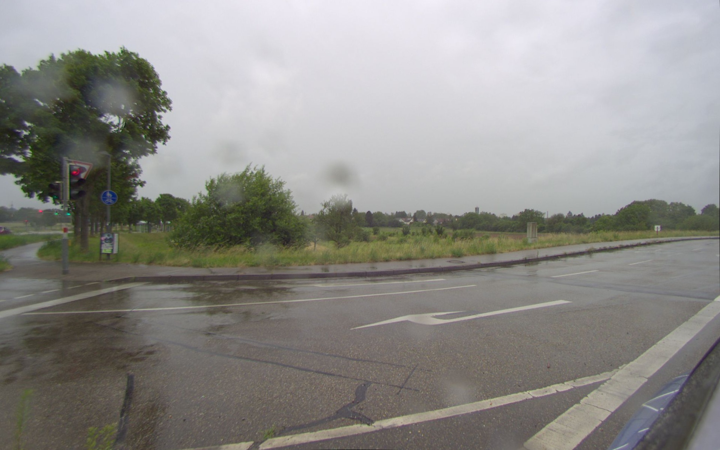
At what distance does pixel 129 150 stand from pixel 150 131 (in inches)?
80.7

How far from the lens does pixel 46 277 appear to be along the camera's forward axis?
38.0 ft

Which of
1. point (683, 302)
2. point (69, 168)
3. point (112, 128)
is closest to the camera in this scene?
point (683, 302)

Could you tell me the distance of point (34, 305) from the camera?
24.1 feet

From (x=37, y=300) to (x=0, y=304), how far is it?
606 mm

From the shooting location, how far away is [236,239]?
24.1 m

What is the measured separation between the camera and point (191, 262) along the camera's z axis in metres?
13.9

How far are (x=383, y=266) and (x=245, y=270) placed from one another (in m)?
4.63

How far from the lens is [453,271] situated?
43.4 ft

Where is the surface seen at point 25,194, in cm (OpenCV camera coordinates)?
(-2027, -158, 2288)

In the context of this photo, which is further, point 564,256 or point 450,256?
point 564,256

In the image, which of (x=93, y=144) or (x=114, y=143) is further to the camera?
(x=93, y=144)

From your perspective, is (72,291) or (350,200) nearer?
(72,291)

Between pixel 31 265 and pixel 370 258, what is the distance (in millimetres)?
13025

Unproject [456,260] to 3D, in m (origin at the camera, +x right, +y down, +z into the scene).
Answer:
(3.96, 1.51, 14.61)

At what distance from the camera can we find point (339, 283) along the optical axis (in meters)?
9.96

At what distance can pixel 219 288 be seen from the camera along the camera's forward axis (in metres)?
9.41

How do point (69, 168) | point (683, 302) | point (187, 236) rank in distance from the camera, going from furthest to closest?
point (187, 236)
point (69, 168)
point (683, 302)

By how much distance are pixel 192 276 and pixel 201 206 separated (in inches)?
456

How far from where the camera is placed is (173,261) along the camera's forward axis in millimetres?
14154

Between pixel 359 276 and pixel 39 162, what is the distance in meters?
17.3

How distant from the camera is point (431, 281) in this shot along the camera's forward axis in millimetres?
10328

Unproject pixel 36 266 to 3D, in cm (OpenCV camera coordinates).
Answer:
(-1189, 166, 1389)
